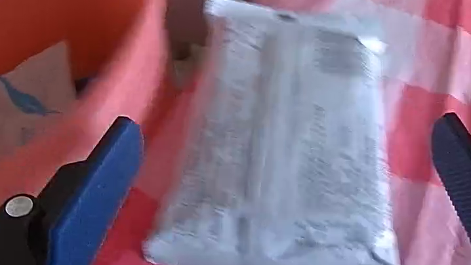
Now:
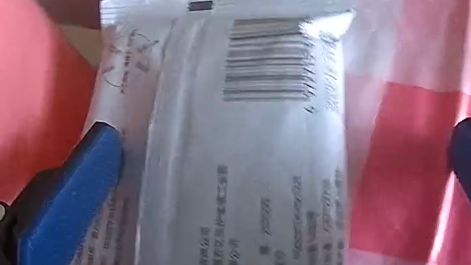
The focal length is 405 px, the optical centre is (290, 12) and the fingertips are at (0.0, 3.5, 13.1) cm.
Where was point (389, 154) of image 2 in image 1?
[406, 121]
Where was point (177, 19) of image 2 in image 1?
[273, 21]
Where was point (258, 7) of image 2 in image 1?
[331, 25]
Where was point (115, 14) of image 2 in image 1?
[222, 9]
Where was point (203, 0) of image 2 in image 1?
[285, 13]
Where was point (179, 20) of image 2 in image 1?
[274, 22]
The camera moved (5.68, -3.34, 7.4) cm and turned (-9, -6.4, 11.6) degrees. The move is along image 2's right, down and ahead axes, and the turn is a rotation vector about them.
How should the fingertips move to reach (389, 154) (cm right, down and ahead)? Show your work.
In image 1: (406, 121)
Lens distortion: noticeable, but triangulation still works here
With the camera's turn undone = (406, 121) rotated by (9, 6.4, -11.6) degrees = (467, 28)
Shift in y = 28 - 154 = -126 px
Pixels from centre = 28 - 12 = 16 px
Depth = (focal length * move down - pixels from centre * move ahead) / shift = (405 * (-3.34) - 16 * 7.4) / (-126) = (-1352.7 - 118.4) / (-126) = -1471.1 / (-126) = 11.7 cm
Right of the camera ~ 3.1 cm
Down from the camera ~ 4.4 cm
From the fingertips = (right, down, depth) - fingertips = (3.1, 4.4, 11.7) - (0.0, 3.5, 13.1) = (3.1, 0.9, -1.4) cm
Between the fingers? maybe
